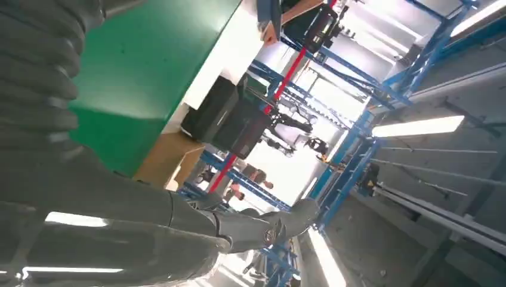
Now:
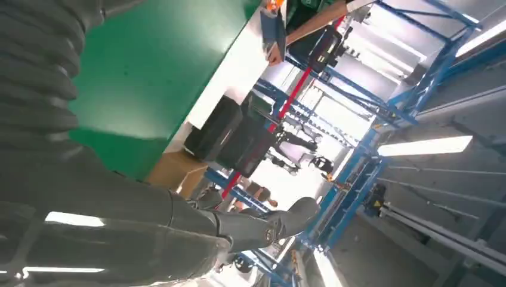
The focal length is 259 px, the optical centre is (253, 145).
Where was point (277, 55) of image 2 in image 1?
[272, 35]
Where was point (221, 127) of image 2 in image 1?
[217, 107]
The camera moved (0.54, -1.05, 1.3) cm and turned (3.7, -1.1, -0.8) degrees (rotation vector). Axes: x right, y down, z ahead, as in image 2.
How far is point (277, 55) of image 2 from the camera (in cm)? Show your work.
Match in image 1: (272, 35)
Lens distortion: small
Without the rotation = (272, 35) rotated by (-3.7, 1.1, 0.8) degrees = (278, 54)
Disparity in x = 278 − 277 = 1 px, too small to triangulate
Estimated depth ≈ 126.5 cm
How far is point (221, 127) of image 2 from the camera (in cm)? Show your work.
Match in image 1: (217, 107)
Lens distortion: small
Without the rotation = (217, 107) rotated by (-3.7, 1.1, 0.8) degrees = (223, 124)
Disparity in y = 124 − 127 = -3 px, too small to triangulate
Estimated depth ≈ 94.2 cm
